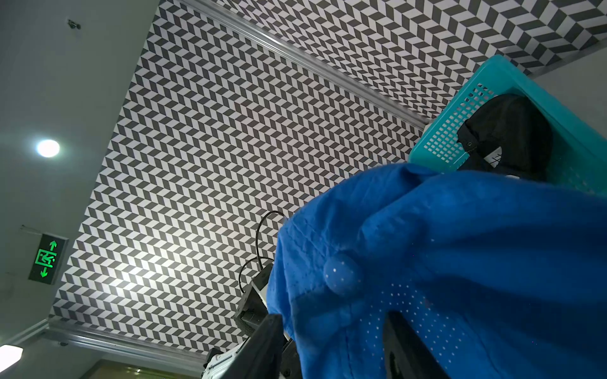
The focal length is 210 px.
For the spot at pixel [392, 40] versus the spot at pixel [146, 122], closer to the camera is the spot at pixel [392, 40].
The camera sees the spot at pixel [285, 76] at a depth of 0.67 m.
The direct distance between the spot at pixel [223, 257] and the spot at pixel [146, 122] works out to 0.44 m.
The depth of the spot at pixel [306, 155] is 0.72 m.
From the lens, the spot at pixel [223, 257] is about 0.70 m away.
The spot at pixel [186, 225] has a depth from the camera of 0.67 m.
